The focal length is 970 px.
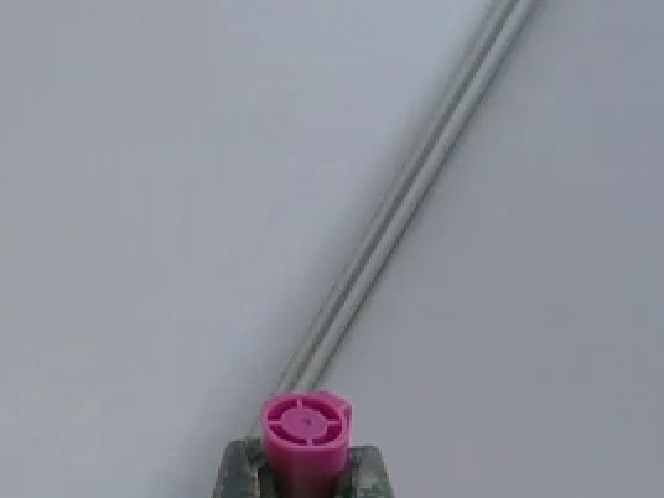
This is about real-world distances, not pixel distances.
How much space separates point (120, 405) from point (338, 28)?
0.370 metres

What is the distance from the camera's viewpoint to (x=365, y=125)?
908 millimetres

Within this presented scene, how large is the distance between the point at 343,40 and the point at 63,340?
33.8 cm

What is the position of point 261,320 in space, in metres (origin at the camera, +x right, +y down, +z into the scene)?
(-0.068, 0.070, 0.932)

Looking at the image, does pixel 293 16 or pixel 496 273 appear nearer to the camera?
pixel 293 16

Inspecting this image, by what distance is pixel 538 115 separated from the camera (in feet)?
3.038

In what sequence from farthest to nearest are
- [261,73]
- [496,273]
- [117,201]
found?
[496,273], [261,73], [117,201]

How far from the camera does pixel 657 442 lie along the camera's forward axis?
0.810m

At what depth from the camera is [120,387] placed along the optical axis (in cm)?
82.5

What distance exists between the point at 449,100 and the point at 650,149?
0.198 meters

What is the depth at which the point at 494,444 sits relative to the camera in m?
0.884

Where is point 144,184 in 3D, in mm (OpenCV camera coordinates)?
(-143, -48, 744)

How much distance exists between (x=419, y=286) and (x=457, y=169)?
119mm

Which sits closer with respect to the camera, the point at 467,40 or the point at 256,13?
the point at 256,13

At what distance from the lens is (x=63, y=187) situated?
689 mm

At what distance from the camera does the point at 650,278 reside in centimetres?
84.1

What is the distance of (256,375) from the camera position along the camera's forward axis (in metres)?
0.964

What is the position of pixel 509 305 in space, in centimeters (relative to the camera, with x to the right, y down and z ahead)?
(16.4, 5.4, 90.4)

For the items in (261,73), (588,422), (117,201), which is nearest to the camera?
(117,201)

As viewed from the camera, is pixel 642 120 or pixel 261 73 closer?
pixel 261 73

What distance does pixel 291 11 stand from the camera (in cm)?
77.1

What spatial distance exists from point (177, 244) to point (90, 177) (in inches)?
4.62

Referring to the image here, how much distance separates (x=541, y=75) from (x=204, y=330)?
1.296 feet
